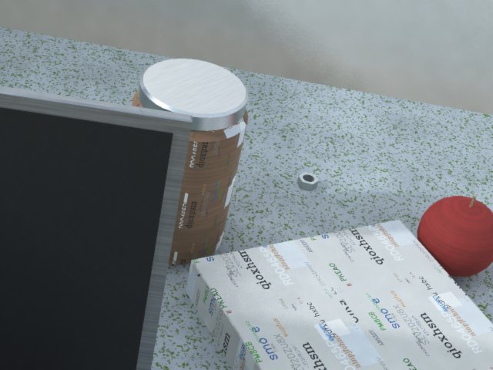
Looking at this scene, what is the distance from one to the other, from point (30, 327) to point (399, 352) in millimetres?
255

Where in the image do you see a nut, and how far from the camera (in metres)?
(307, 181), 0.850 metres

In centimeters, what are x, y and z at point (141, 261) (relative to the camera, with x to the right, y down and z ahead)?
(-6.1, 4.4, 54.9)

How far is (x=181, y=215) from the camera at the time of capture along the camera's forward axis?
705 mm

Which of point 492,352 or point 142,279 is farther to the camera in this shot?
point 492,352

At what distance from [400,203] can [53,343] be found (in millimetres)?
394

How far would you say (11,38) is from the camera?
38.34 inches

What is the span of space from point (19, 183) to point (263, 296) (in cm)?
22.5

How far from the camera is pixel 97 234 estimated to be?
0.54 m

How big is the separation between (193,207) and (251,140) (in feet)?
0.69

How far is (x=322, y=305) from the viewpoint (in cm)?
68.6

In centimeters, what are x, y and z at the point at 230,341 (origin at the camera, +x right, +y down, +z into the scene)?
(-1.1, 10.8, 66.1)

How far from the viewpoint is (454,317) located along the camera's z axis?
701 mm

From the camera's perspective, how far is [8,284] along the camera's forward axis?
1.820ft

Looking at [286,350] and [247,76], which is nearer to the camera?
[286,350]

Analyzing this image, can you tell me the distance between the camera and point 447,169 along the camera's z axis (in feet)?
3.03

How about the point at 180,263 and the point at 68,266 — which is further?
the point at 180,263

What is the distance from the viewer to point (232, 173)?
2.328ft
